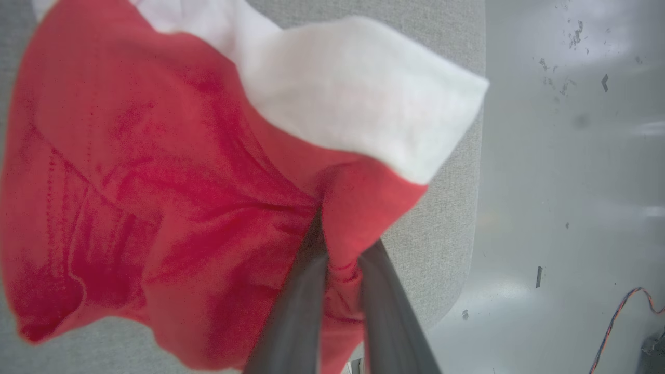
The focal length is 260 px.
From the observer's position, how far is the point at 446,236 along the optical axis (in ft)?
0.706

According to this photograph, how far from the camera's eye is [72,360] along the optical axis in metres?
0.123

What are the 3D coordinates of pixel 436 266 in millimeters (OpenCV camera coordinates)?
(86, 68, 213)

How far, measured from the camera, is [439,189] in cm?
20.5

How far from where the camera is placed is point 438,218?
209 mm

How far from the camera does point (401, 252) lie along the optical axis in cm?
19.5

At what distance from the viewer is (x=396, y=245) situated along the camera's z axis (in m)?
0.192

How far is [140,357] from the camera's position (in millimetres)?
133

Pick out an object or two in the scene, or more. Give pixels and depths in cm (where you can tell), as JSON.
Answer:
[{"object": "red garment", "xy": [156, 208]}, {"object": "table", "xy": [452, 208], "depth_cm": 21.4}]

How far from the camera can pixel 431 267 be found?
210mm
